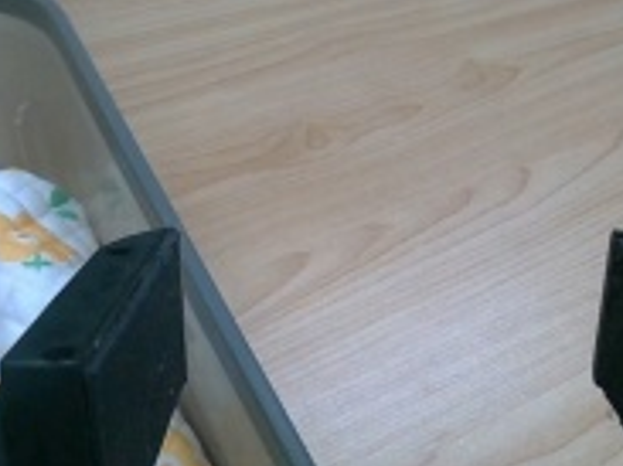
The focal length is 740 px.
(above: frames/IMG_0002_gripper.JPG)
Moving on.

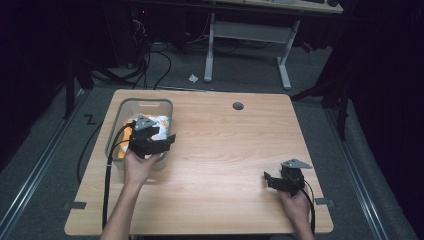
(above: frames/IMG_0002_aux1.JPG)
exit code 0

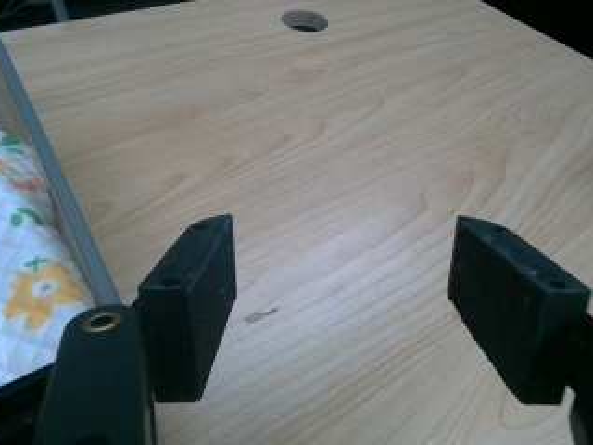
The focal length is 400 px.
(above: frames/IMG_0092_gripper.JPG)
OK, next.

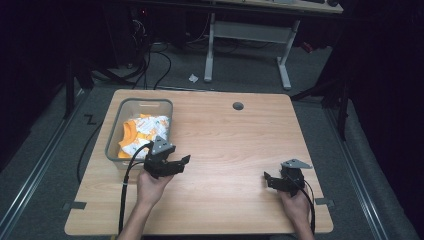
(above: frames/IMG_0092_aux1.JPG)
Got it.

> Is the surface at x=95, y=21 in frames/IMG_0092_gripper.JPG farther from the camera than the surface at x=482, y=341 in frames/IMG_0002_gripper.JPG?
yes
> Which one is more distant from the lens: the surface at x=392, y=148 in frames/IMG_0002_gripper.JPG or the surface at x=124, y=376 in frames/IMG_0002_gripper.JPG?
surface at x=392, y=148 in frames/IMG_0002_gripper.JPG
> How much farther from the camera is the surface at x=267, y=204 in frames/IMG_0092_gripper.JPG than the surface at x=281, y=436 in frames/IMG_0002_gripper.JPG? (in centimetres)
10.5
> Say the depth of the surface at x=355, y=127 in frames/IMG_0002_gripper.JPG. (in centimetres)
34.9
